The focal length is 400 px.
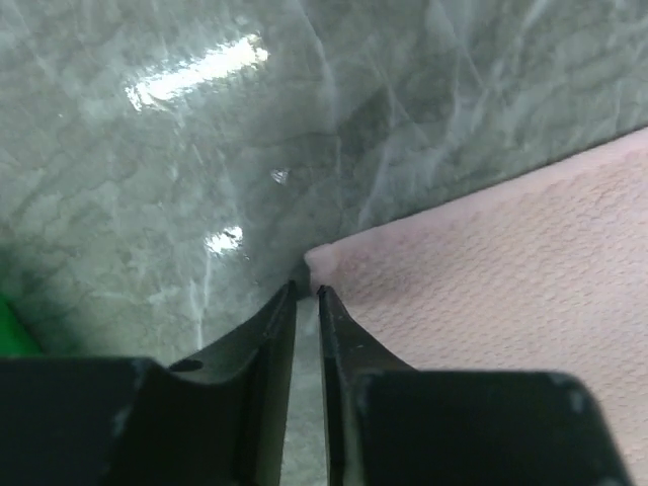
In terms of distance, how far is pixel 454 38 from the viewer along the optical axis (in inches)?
4.50

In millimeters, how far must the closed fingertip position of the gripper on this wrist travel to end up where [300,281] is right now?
5

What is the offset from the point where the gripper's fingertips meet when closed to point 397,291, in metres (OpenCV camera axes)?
(0.035, 0.000, 0.003)

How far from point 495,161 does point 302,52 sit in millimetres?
72

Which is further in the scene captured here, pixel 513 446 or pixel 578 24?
pixel 578 24

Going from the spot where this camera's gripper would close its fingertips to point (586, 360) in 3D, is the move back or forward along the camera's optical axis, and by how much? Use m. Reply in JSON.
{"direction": "forward", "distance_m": 0.021}

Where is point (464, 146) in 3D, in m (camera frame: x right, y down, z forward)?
(0.046, -0.032, 0.129)

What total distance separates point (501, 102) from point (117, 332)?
16.4 cm

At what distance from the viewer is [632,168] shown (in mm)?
133

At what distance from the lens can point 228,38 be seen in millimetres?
112

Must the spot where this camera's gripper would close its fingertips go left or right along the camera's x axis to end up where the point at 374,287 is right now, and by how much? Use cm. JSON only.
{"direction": "right", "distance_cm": 2.6}

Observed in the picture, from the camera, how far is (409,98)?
0.399ft

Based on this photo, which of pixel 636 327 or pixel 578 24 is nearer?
pixel 578 24

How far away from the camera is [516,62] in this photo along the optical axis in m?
0.118

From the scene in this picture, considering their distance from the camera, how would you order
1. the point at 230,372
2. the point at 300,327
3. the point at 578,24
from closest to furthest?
the point at 230,372 → the point at 578,24 → the point at 300,327

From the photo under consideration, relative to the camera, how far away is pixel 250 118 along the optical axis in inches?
4.83

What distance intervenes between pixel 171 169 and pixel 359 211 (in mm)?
64

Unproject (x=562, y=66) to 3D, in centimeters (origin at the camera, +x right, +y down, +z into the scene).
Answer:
(7.3, -5.4, 11.9)

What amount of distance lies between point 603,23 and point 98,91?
0.491ft

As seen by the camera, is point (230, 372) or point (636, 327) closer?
point (230, 372)

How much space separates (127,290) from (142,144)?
0.057 meters

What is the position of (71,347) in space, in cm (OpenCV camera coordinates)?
(-10.3, 4.2, 16.1)

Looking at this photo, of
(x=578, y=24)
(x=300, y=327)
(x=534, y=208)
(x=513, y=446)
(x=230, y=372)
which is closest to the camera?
(x=513, y=446)

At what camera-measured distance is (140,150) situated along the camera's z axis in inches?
4.95

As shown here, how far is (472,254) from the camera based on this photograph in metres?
0.146

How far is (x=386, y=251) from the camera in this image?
0.145 metres

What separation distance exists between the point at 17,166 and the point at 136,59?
2.13 inches
